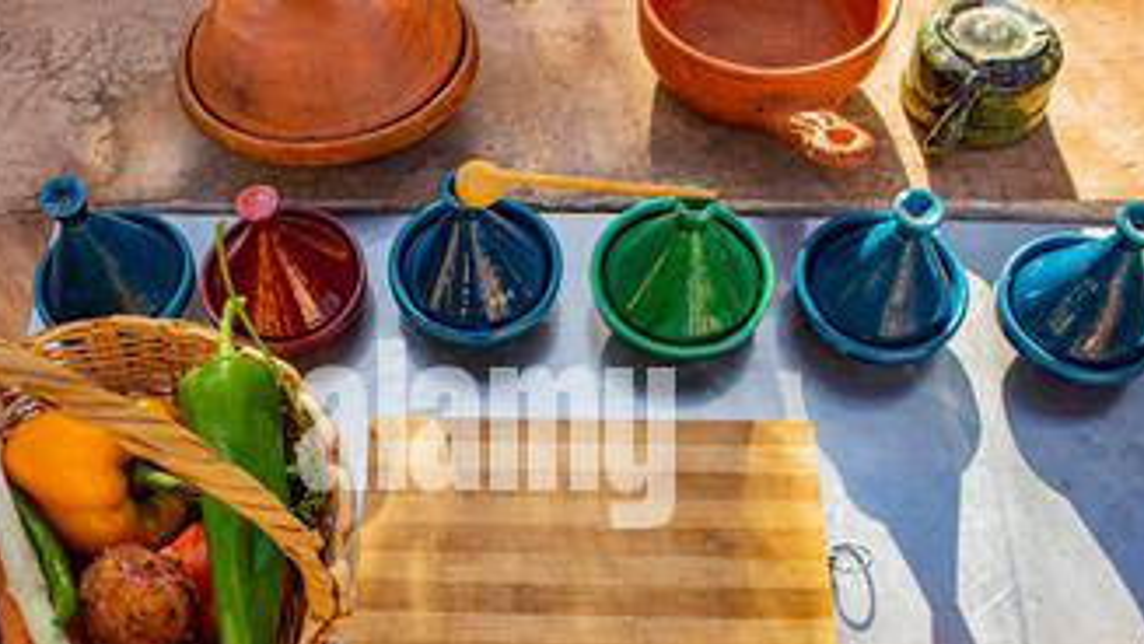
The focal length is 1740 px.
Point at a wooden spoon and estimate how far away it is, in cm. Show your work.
Position in the image: (509, 180)
Edges: (456, 180), (715, 190)
Span in pixels = √((715 − 456)² + (190 − 180)²) = 259 px
Physical span ≈ 20.2 cm
Distance = focal length × physical span / span in pixels = 1740 × 20.2 / 259 = 135.7 cm
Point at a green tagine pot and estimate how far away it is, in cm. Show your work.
Position in the image: (680, 278)
Edges: (592, 264), (767, 295)
Span in pixels = √((767 − 592)² + (295 − 264)²) = 178 px
Physical span ≈ 14.7 cm
Distance = focal length × physical span / span in pixels = 1740 × 14.7 / 178 = 143.7 cm
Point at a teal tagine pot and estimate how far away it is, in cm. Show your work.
Position in the image: (883, 281)
Edges: (799, 306), (960, 264)
Span in pixels = √((960 − 799)² + (306 − 264)²) = 166 px
Physical span ≈ 13.7 cm
Distance = focal length × physical span / span in pixels = 1740 × 13.7 / 166 = 143.6 cm
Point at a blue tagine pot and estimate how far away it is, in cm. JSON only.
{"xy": [1089, 299], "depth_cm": 140.9}
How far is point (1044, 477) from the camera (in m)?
1.417
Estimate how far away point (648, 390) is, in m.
1.472
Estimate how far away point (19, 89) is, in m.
1.805
